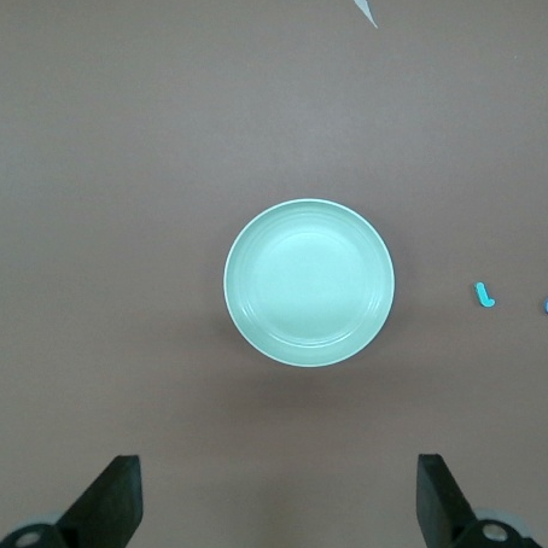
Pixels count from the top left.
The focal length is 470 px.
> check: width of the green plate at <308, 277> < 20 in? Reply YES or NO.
YES
